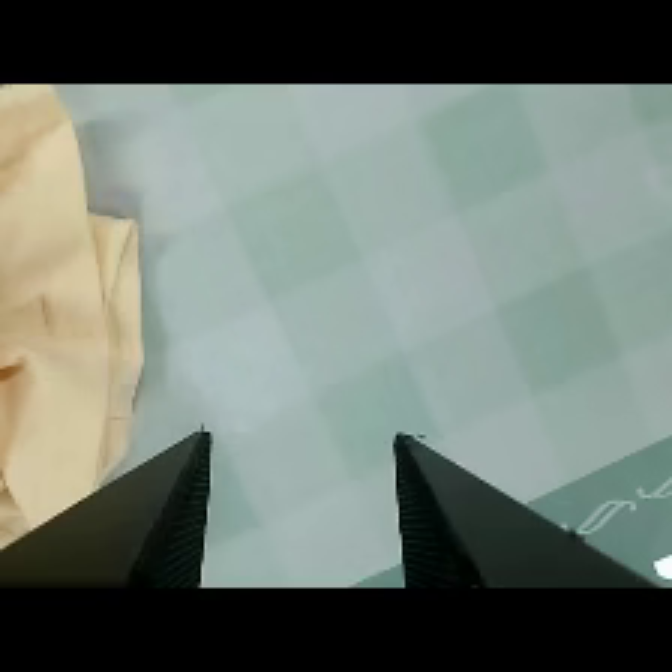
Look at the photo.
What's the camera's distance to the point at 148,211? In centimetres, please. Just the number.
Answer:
26.7
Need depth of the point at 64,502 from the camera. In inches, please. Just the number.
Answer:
10.1
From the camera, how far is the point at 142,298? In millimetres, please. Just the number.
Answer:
270
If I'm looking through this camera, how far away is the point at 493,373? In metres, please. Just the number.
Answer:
0.282
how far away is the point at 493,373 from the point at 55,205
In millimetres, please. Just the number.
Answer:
173
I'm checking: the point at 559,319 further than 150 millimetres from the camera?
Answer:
yes
